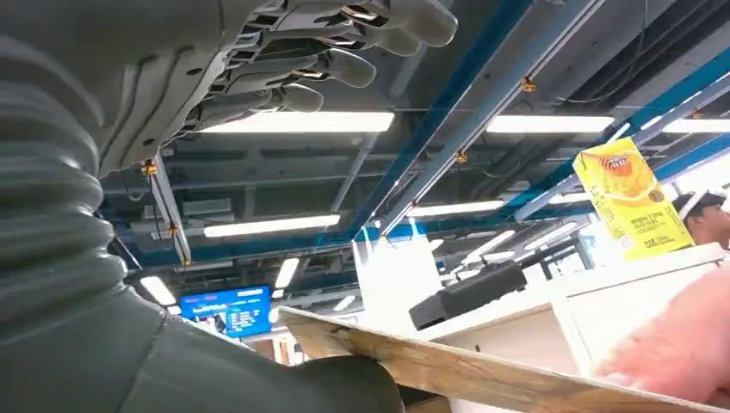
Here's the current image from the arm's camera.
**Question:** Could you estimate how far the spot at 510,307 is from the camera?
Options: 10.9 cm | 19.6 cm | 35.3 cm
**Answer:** 35.3 cm

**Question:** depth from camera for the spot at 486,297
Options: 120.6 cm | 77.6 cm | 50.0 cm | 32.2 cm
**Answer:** 50.0 cm

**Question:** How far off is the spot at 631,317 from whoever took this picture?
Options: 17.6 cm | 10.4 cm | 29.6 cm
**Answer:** 29.6 cm

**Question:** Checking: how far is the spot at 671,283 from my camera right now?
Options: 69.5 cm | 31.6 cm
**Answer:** 31.6 cm

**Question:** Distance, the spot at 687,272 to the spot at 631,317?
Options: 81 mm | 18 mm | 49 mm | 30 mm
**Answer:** 81 mm

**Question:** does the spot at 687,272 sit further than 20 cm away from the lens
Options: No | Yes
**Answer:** Yes

